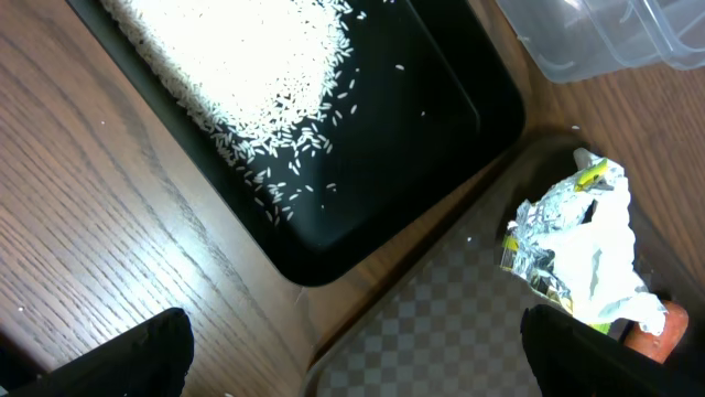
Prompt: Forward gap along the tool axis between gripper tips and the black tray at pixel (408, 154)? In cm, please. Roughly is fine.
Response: 17 cm

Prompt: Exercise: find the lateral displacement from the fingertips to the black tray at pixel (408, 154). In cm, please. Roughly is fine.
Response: 4 cm to the right

